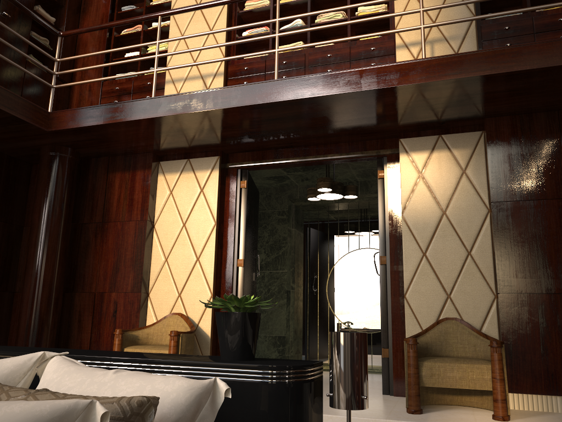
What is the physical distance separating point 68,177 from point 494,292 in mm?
3488

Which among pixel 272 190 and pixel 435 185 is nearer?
pixel 435 185

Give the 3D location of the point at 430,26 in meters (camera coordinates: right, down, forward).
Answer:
(0.94, -1.16, 3.06)

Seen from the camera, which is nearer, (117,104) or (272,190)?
(117,104)

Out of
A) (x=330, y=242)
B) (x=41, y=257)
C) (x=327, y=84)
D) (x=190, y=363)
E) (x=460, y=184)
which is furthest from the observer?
(x=330, y=242)

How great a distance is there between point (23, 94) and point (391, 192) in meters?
3.37

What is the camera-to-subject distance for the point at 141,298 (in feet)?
13.1

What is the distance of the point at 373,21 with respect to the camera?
13.9 feet

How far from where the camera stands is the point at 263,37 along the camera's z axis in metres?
3.43

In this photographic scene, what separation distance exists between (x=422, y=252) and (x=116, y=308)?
2.50 metres

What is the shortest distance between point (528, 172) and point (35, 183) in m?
4.23

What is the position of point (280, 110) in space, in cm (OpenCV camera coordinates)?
(0, -70, 338)

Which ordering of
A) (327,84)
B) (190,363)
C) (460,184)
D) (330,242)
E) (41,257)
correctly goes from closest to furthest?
(190,363), (327,84), (460,184), (41,257), (330,242)

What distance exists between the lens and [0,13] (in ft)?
13.8

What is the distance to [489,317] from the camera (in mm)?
3229

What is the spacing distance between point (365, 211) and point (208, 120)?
2628 millimetres

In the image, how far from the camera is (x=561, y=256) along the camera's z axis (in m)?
3.09

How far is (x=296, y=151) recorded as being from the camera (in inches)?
161

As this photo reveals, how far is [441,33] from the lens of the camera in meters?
3.76

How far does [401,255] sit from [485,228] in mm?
617

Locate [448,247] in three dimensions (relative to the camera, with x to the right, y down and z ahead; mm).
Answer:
(1172, 255, 3402)

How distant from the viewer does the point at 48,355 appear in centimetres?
144

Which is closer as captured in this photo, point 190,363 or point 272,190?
point 190,363
